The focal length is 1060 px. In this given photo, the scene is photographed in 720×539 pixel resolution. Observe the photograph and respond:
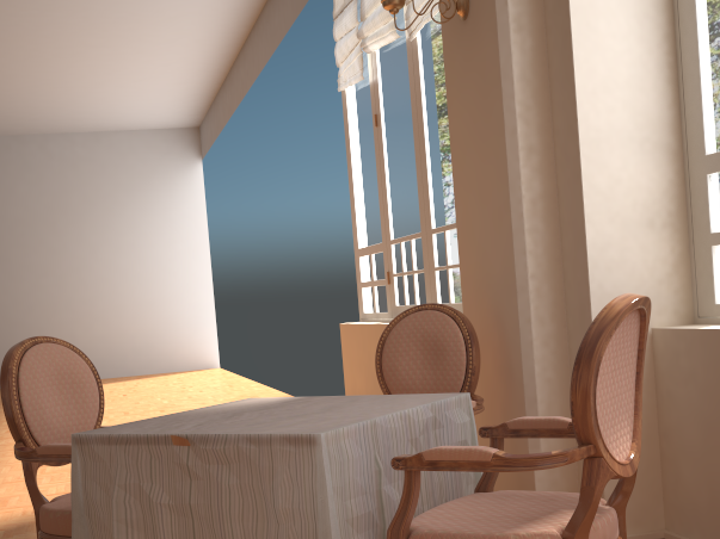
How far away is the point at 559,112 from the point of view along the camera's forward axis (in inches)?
135

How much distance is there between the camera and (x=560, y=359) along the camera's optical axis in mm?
3451

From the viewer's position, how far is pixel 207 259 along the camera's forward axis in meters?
17.6

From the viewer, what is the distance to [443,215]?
5.69 m

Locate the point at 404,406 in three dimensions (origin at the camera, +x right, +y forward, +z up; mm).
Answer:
(115, 2749, -357)

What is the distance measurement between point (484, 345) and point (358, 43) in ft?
11.9

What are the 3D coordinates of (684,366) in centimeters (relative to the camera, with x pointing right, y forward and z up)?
(96, 316, -29)

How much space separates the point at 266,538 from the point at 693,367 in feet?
4.69

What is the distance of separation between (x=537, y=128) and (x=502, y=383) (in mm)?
867

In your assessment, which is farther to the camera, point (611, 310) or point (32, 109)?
point (32, 109)

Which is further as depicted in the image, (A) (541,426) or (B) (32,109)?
(B) (32,109)

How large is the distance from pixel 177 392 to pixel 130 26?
4318 mm

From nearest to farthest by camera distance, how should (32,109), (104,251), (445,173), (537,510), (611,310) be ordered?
(611,310) → (537,510) → (445,173) → (32,109) → (104,251)

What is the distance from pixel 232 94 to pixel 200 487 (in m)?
11.5

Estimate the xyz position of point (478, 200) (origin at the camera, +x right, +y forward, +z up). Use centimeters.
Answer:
(41, 375, 24)

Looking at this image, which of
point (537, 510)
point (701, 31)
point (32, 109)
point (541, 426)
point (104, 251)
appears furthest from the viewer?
point (104, 251)

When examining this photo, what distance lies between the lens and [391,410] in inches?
105

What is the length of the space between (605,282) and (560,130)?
20.1 inches

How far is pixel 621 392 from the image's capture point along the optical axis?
2425 mm

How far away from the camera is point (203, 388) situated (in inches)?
520

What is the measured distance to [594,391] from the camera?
2.23 meters

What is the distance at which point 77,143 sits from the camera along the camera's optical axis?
17133mm

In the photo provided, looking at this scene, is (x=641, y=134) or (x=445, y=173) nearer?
(x=641, y=134)
